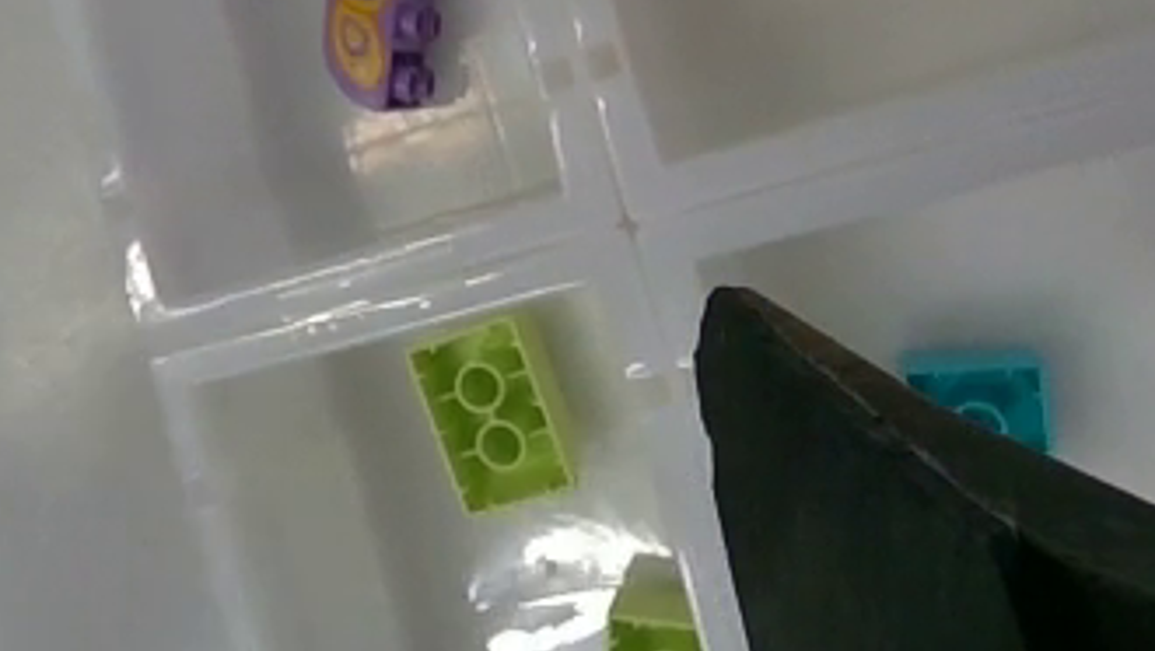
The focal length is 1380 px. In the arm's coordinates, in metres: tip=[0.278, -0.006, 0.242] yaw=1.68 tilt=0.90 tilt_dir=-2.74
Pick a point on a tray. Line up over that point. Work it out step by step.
Tray: at (614, 232)
Going straight down, the gripper lands at: (604, 220)
Gap right in the image ≈ 0.003 m
Gap up in the image ≈ -0.002 m
Image right, in the arm's axes = (cos(yaw), sin(yaw)) = (cos(1.68), sin(1.68)) = (-0.109, 0.994)
Image up, in the arm's axes = (-sin(yaw), cos(yaw)) = (-0.994, -0.109)
Move = gap right × image right + gap up × image up = 0.003 × (-0.109, 0.994) + (-0.002) × (-0.994, -0.109) = (0.002, 0.003) m
New position = tip + move = (0.278, -0.006) + (0.002, 0.003) = (0.280, -0.003) m
Distance to move = √(0.002² + 0.003²) = 0.004 m
Lined up already (within 0.02 m)? 0.004 < 0.02, so yes
